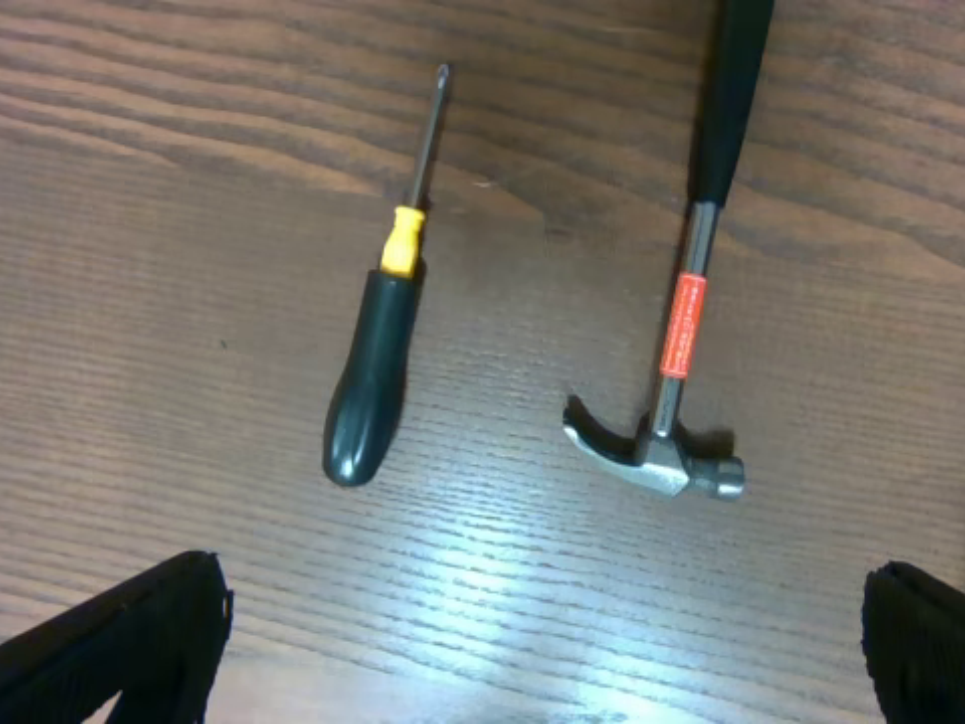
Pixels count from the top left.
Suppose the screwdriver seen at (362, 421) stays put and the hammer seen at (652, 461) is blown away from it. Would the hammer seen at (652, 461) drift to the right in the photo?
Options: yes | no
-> yes
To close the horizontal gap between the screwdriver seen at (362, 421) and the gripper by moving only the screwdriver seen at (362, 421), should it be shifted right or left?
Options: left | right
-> right
